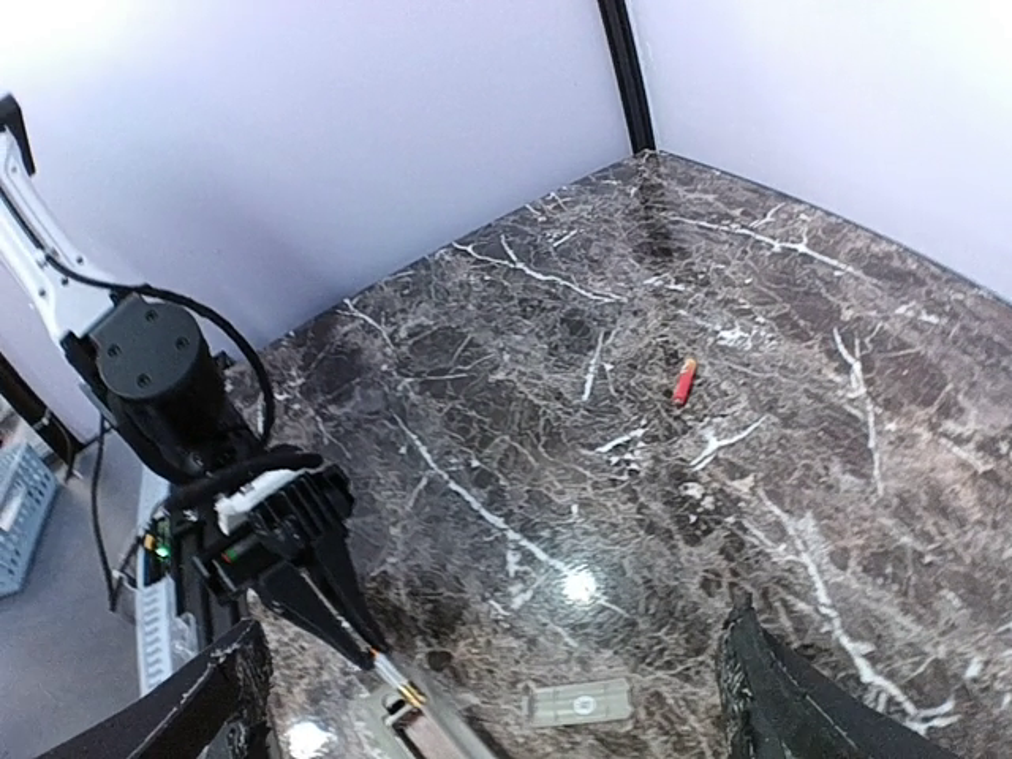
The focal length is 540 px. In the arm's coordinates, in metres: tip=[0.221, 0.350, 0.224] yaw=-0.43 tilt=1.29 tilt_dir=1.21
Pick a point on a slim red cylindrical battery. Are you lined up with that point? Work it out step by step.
Slim red cylindrical battery: pixel (687, 375)
Spot straight below the gripper: below the image
Offset right in the image ~ 0.105 m
Offset up in the image ~ 0.275 m
Image right, in the arm's axes = (cos(yaw), sin(yaw)) = (cos(-0.43), sin(-0.43)) = (0.909, -0.417)
Image up, in the arm's axes = (-sin(yaw), cos(yaw)) = (0.417, 0.909)
Move = offset right * image right + offset up * image up = 0.105 * (0.909, -0.417) + 0.275 * (0.417, 0.909) = (0.210, 0.206) m
Target = tip + move = (0.221, 0.350) + (0.210, 0.206) = (0.431, 0.556) m
Length of the move = sqrt(0.210**2 + 0.206**2) = 0.294 m
Lined up (within 0.02 m)? 0.294 >= 0.02, so no
